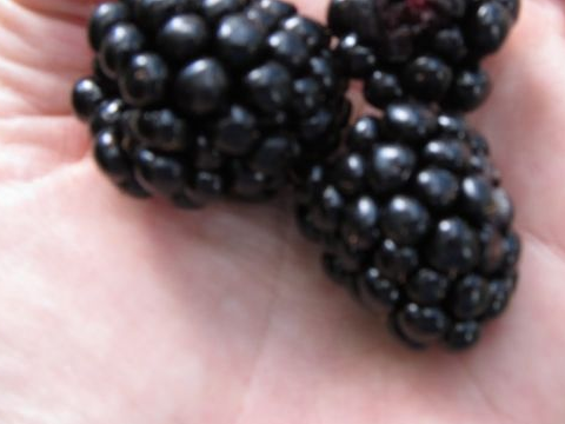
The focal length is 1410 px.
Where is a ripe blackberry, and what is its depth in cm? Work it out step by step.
Location: (207, 93)
Edges: (78, 81), (349, 107)
Size in pixels = √((349 - 78)² + (107 - 81)²) = 272 px
True size ≈ 3.8 cm
Distance from the camera = focal length · true size / size in pixels = 1410 · 3.8 / 272 = 19.7 cm
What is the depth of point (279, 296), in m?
0.212
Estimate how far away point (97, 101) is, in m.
0.209
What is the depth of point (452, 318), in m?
0.196
